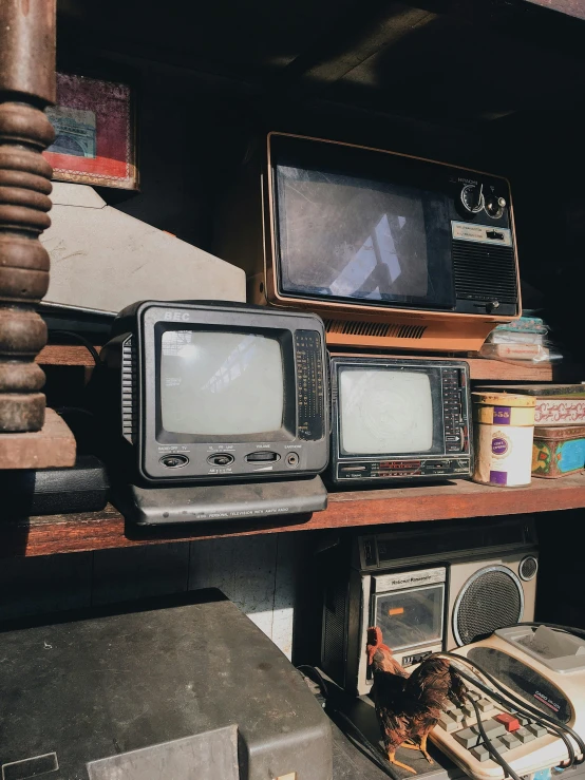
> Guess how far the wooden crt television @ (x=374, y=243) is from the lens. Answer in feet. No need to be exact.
Around 4 feet
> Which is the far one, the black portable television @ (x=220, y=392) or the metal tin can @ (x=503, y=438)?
The metal tin can
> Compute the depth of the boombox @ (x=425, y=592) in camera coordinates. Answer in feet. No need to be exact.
Around 5 feet
